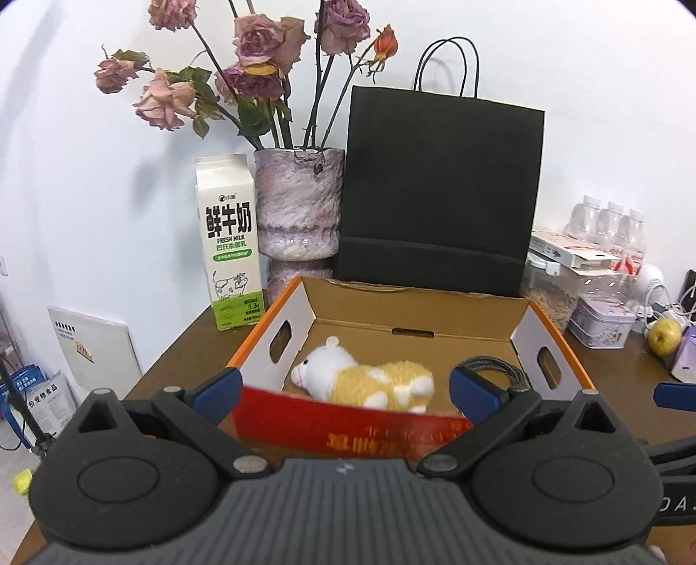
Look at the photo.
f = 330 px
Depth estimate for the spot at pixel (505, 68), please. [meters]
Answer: That's 0.384 meters.
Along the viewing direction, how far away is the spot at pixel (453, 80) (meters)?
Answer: Roughly 0.410 meters.
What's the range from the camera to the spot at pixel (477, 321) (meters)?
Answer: Maybe 0.424 meters.
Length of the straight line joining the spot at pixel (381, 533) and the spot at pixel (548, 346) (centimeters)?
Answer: 36.9 centimeters
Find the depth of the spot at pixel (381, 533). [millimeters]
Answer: Looks like 41 millimeters.
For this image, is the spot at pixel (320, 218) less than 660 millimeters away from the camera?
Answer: yep
